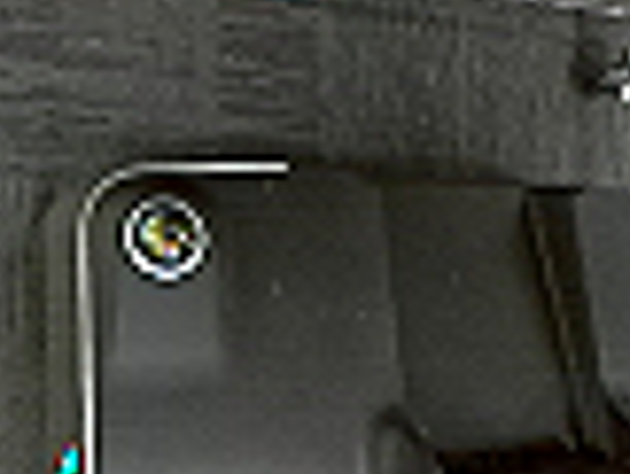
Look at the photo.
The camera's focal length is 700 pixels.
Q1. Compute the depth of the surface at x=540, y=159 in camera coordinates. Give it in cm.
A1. 97.0 centimeters

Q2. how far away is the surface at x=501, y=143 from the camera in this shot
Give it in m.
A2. 0.950 meters

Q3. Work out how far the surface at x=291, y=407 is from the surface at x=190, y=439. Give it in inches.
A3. 2.9 inches

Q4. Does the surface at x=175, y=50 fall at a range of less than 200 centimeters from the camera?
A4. yes

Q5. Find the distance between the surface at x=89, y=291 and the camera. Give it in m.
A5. 0.455 meters

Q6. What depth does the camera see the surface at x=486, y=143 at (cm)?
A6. 94.0 centimeters

